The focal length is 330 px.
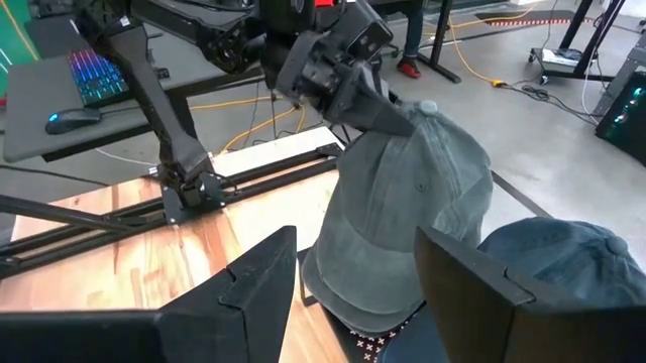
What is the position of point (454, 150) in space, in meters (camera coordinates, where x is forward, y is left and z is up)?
(0.303, -0.116, 0.030)

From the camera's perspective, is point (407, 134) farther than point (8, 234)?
No

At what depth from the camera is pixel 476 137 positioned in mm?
2338

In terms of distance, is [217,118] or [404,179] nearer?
[404,179]

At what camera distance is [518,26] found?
12.728ft

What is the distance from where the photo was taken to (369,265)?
1.203 ft

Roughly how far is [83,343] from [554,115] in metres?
3.125

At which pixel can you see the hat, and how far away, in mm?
(405,192), 328 mm

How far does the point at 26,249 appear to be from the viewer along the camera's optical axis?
0.638m

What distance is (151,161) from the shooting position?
206.9cm

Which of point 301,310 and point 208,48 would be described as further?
point 301,310

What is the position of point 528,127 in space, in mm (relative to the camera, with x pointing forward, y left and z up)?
(2423, -1483, 412)

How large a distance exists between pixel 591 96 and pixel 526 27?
5.565 ft

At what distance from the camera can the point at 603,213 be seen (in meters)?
1.806

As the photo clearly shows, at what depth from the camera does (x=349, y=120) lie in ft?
1.023

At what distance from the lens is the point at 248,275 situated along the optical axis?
0.229 ft

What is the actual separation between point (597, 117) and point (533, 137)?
61.3 centimetres

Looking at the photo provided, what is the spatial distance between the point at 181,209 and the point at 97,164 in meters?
1.776
